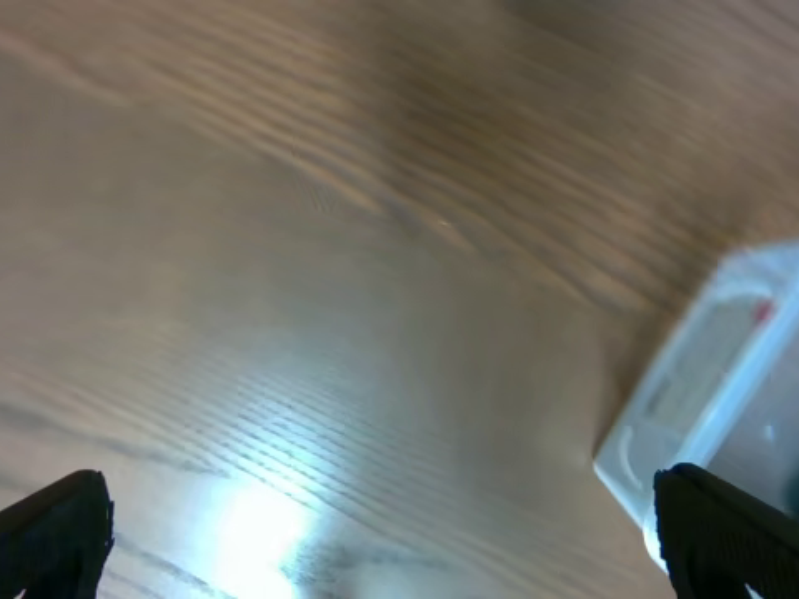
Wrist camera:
| the container at [788, 376] left/right of gripper | right |
| fingertip approach distance the container at [788, 376] | 21 centimetres |
